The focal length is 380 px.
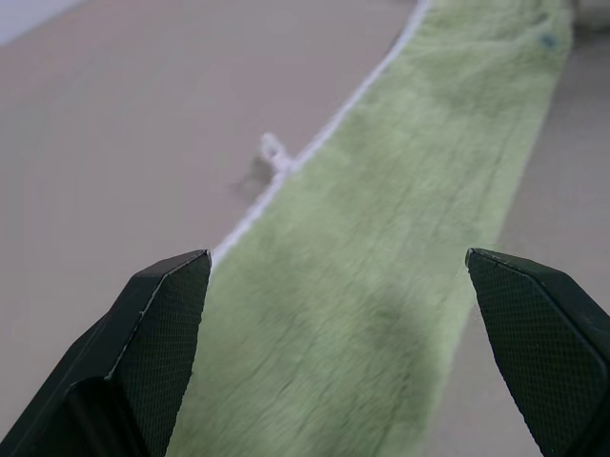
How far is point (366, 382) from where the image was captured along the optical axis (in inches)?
5.12

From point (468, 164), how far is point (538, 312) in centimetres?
14.1

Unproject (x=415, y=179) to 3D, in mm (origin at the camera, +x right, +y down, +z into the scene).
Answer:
(56, -26, 192)

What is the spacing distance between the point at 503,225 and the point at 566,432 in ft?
0.401

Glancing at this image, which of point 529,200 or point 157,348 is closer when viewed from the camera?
point 157,348

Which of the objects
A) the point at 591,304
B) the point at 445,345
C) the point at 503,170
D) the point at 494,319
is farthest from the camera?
the point at 503,170

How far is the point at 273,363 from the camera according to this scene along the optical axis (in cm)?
13.8

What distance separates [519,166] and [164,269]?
0.186 m

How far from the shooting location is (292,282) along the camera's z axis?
0.160 meters

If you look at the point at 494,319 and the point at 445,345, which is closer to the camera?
the point at 494,319

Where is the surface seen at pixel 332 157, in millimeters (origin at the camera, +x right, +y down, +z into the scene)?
(15, -41, 211)

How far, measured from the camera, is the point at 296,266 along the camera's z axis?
0.165m

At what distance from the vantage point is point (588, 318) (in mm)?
64

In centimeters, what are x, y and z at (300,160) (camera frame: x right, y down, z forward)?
(-0.3, -4.1, 22.0)

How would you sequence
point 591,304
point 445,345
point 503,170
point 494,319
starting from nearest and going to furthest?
1. point 591,304
2. point 494,319
3. point 445,345
4. point 503,170

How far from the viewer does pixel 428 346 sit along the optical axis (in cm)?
13.6

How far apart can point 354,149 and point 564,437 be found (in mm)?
170

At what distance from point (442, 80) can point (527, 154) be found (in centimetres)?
8.1

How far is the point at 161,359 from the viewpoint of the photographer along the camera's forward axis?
7.1 centimetres

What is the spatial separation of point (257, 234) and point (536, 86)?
0.197 m

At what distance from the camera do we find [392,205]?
0.183m

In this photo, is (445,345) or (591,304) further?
(445,345)

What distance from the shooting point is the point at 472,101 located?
22.9 cm
